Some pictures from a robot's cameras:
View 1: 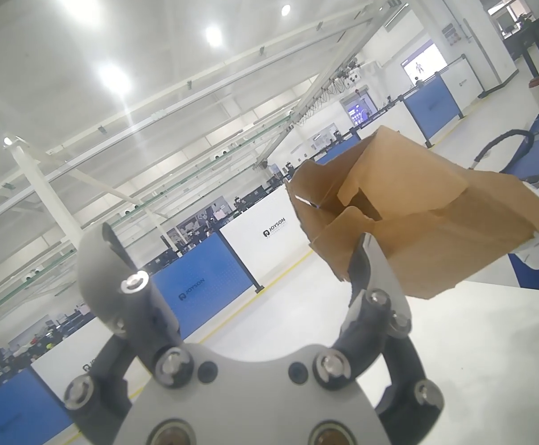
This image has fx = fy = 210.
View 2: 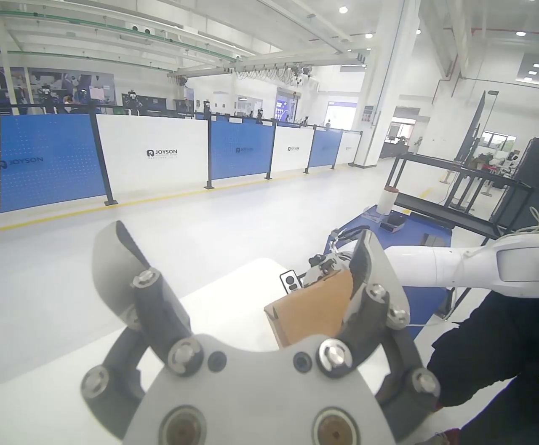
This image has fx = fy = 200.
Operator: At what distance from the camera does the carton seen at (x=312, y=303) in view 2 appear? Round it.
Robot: 0.3 m
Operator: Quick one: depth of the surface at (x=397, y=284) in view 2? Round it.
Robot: 0.1 m
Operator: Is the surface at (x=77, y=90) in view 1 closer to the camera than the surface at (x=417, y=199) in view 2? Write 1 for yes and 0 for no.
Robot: 0
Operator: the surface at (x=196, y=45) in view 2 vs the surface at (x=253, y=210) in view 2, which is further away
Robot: the surface at (x=196, y=45) in view 2
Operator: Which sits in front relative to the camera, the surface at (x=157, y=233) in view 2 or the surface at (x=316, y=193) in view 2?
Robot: the surface at (x=157, y=233) in view 2
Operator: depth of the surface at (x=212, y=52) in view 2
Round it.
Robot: 5.4 m
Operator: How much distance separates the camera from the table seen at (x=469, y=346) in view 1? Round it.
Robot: 0.4 m
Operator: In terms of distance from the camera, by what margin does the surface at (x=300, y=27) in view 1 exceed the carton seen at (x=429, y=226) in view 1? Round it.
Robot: 4.5 m
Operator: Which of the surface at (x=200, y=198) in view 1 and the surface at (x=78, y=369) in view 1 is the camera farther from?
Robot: the surface at (x=200, y=198) in view 1
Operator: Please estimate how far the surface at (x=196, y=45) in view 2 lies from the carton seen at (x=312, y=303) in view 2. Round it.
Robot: 7.2 m
